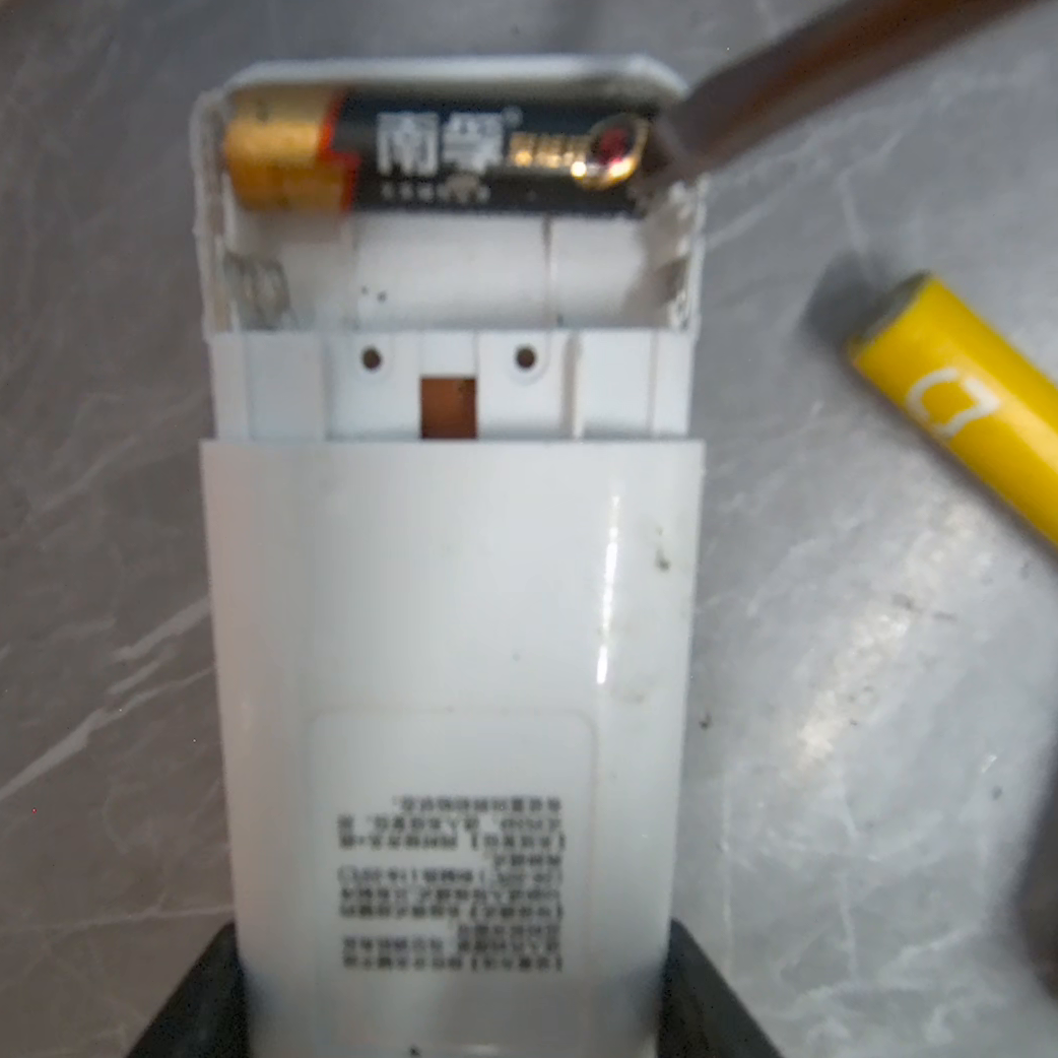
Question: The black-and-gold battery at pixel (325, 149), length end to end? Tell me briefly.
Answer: Around 41 mm, longest side.

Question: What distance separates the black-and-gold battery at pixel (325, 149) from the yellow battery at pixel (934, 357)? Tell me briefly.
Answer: Roughly 63 mm.

